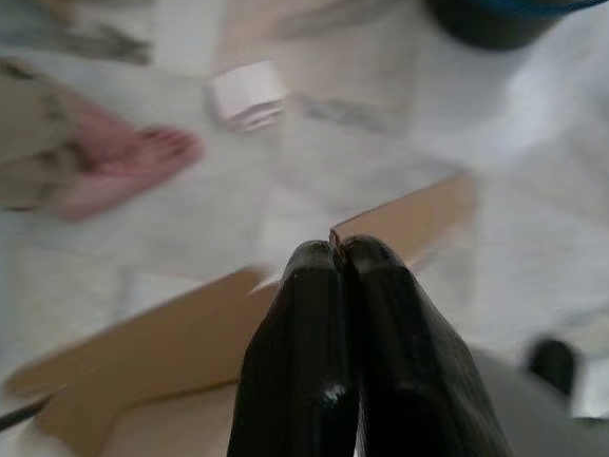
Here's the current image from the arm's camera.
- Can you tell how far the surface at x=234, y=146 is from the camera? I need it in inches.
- about 28 inches
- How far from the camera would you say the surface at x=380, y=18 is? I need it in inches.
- about 30 inches
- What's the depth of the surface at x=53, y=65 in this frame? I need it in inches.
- about 33 inches
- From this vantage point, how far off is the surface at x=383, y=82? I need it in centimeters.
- about 71 centimeters
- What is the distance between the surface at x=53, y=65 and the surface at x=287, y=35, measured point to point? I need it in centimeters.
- about 48 centimeters
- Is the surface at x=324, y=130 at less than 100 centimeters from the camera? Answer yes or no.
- yes
